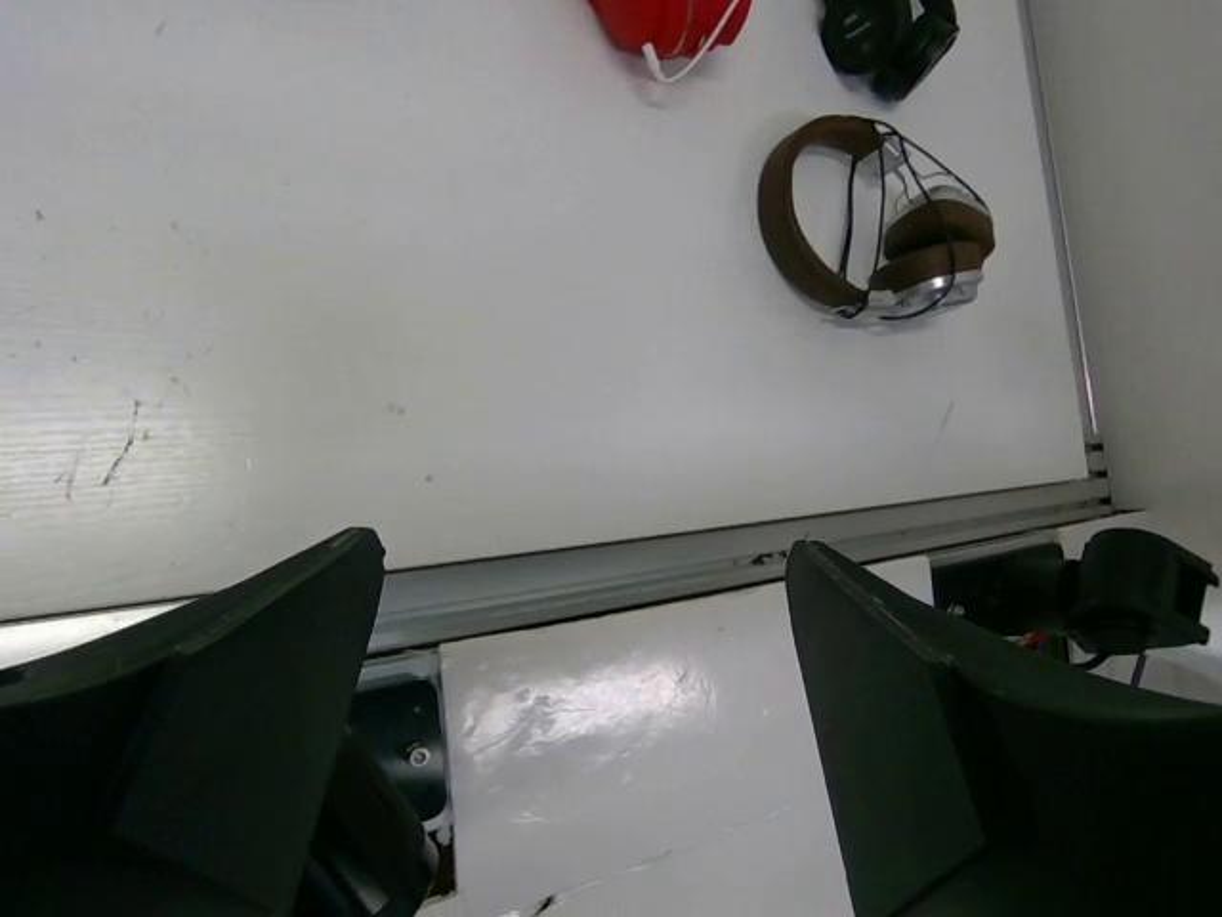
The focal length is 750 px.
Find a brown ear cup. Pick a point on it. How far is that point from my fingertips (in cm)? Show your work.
Where the fingertips would meet: at (580, 549), depth ≈ 14.9 cm
Brown ear cup: at (927, 224), depth ≈ 58.3 cm
Ahead = object depth − fingertip depth = 58.3 − 14.9 = 43.4 cm
Right of the fingertips ≈ 25.3 cm
Down from the fingertips ≈ -20.5 cm
Straight-line distance = √(ahead² + right² + down²) = √(43.4² + 25.3² + (-20.5)²) = 54.3 cm
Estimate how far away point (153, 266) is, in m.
0.34
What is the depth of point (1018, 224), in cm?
74.5
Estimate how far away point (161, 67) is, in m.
0.35
